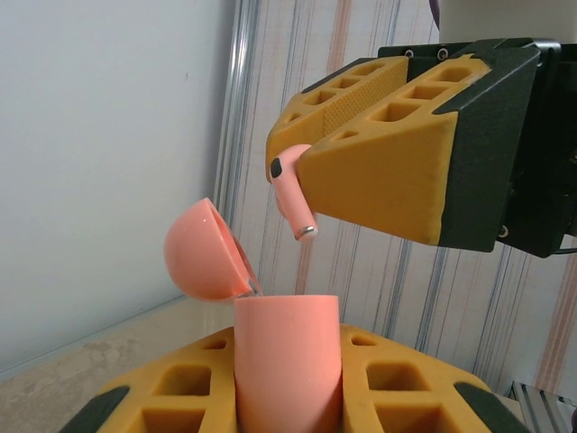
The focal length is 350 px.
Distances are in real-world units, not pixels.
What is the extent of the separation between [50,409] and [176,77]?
66.4 cm

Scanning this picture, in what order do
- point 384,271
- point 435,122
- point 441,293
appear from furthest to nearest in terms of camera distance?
point 384,271 → point 441,293 → point 435,122

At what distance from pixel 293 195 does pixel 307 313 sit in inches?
1.46

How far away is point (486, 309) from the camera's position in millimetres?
699

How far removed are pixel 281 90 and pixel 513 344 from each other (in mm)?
741

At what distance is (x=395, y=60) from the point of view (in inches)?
4.98

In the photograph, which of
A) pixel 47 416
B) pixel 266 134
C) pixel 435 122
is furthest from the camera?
pixel 266 134

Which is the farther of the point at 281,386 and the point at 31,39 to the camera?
the point at 31,39

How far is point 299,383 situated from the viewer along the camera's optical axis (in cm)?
6.0

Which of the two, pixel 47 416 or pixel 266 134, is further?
pixel 266 134

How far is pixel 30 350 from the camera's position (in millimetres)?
633

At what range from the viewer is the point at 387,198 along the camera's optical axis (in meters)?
0.09

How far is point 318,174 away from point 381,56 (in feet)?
0.28

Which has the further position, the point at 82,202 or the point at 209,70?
the point at 209,70

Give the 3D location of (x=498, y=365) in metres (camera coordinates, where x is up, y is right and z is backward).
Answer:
(-0.303, 0.426, -0.695)

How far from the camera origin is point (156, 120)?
2.535ft

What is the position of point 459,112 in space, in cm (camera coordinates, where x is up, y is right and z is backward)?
(2.4, 4.1, -8.2)

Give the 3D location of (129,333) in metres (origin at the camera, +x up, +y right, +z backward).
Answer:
(-0.228, -0.298, -0.669)

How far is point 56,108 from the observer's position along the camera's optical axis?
582 mm

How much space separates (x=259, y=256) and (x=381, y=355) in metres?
0.86

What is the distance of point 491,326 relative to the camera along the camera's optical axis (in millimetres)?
696

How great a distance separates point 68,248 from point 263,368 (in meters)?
0.72

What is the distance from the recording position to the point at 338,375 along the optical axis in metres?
0.07
